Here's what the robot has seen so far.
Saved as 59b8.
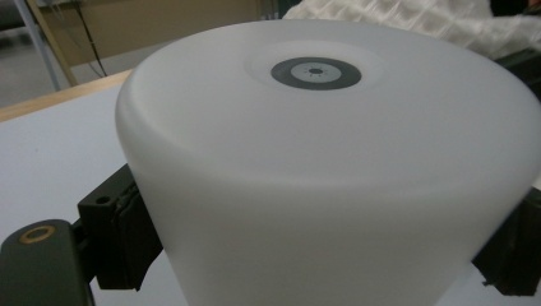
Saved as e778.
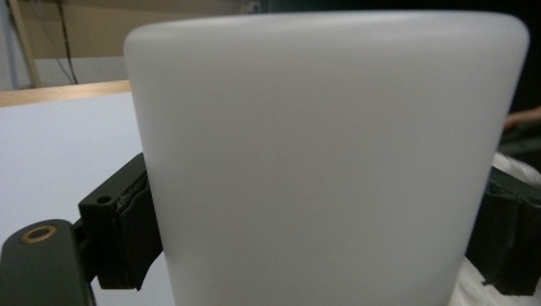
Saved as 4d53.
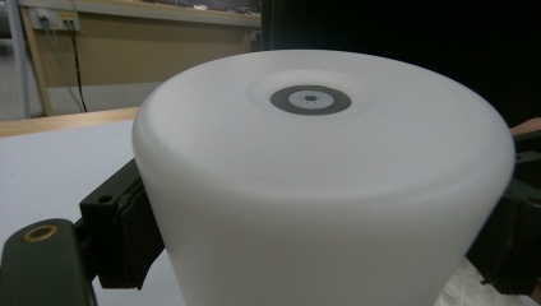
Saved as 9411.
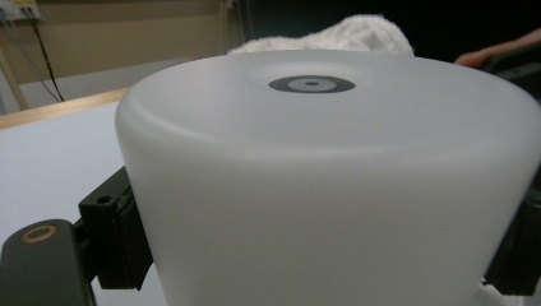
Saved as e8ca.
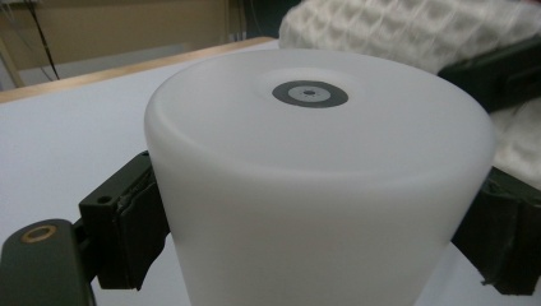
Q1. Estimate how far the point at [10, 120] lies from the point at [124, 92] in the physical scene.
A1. 110 millimetres

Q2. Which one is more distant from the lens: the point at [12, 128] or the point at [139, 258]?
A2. the point at [12, 128]

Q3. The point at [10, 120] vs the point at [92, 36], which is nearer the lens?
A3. the point at [10, 120]

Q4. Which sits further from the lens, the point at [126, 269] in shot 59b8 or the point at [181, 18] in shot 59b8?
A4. the point at [181, 18] in shot 59b8

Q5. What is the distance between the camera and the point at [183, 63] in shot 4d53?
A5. 1628 millimetres

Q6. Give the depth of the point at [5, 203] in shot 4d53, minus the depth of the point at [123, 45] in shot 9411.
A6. -1200 millimetres

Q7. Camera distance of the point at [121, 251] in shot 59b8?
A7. 69 millimetres

